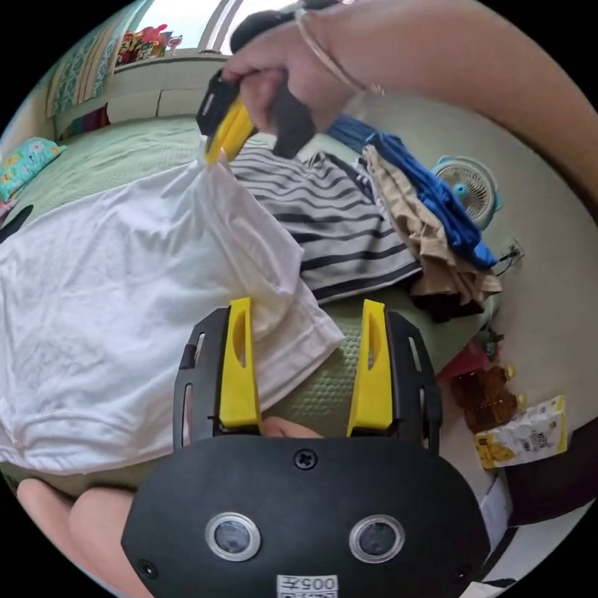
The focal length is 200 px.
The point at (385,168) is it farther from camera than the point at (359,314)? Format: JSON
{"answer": true}
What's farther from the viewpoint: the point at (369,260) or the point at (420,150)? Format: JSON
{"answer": "point at (420,150)"}
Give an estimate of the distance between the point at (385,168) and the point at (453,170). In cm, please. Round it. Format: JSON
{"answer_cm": 51}
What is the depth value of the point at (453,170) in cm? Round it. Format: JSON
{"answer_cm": 52}
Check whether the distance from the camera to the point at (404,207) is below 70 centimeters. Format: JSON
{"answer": true}
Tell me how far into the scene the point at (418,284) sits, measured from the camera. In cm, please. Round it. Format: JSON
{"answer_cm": 27}
